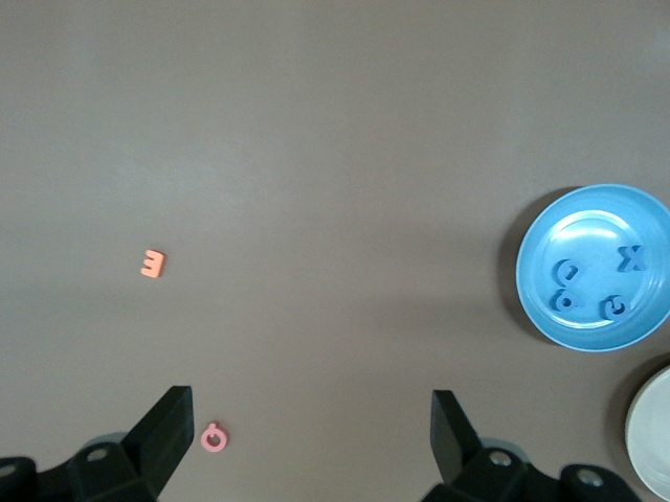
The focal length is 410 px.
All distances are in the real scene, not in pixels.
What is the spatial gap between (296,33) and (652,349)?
0.581 m

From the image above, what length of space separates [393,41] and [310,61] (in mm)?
98

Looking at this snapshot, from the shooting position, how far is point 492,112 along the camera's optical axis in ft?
1.554

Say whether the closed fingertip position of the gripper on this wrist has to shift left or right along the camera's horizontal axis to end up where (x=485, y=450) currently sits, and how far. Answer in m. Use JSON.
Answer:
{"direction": "right", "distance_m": 0.051}

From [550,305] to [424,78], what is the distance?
1.019 feet

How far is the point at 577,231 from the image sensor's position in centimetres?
48.3

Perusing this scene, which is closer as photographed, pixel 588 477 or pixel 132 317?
pixel 588 477

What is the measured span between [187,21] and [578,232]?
52.3 centimetres

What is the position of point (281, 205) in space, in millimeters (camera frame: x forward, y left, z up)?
(489, 69, 60)

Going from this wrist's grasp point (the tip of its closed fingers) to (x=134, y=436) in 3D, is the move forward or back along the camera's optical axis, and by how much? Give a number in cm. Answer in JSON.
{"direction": "back", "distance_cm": 4.8}

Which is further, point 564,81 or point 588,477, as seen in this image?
point 564,81

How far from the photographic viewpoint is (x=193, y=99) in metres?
0.476

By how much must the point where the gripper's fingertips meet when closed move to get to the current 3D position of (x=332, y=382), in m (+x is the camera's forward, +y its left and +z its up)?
(0.349, -0.003, -0.098)

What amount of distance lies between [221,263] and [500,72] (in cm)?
40.1

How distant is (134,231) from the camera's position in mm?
495

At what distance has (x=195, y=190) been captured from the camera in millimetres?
488

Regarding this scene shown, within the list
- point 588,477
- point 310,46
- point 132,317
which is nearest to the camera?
point 588,477

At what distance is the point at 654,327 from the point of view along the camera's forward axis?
471mm

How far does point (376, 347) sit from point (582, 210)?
0.296 m

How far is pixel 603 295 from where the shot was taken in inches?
19.30

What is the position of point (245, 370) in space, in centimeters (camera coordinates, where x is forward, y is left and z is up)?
(51.3, 11.8, -14.6)

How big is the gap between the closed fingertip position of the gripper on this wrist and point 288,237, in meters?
0.343

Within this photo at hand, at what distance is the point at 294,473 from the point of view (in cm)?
52.8

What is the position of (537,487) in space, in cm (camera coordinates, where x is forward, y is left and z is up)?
(10.0, -5.0, -5.8)

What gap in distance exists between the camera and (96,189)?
1.606 ft

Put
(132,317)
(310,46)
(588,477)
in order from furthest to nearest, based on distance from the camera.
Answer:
(132,317)
(310,46)
(588,477)

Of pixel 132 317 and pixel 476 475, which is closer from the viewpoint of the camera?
pixel 476 475
